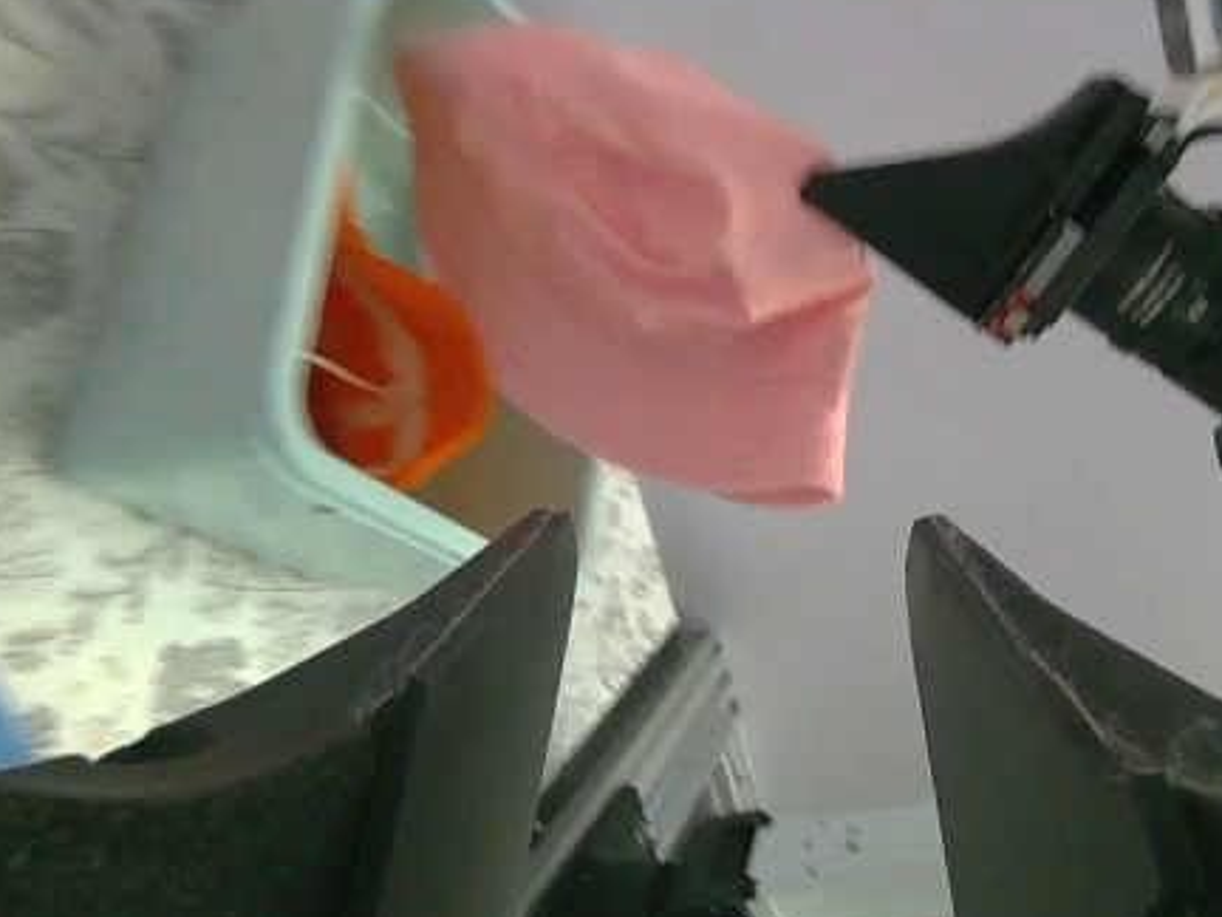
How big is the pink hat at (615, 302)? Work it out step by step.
Actual size ≈ 17.4 cm
Edge pixels: (594, 454), (650, 50)
Size in the image = √((650 − 594)² + (454 − 50)²) = 408 px
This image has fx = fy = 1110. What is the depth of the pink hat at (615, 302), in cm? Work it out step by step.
Depth = focal length × actual size / size in the image = 1110 × 17.4 / 408 = 47.3 cm
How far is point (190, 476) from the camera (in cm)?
41.6
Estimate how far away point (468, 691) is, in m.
0.10
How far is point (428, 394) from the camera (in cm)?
54.5
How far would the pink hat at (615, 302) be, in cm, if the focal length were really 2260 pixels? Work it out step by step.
Depth = focal length × actual size / size in the image = 2260 × 17.4 / 408 = 96.4 cm
